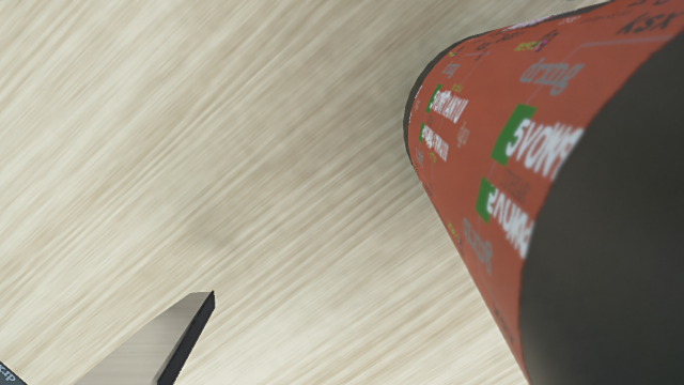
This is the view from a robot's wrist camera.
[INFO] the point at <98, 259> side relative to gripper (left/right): left
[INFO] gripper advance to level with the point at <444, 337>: 2.5 centimetres
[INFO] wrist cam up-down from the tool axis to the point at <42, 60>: 6.8 centimetres up
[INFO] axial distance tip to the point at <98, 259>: 3.0 centimetres
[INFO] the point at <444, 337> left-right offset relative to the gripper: 2.8 centimetres to the right
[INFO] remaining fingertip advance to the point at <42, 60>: 2.7 centimetres
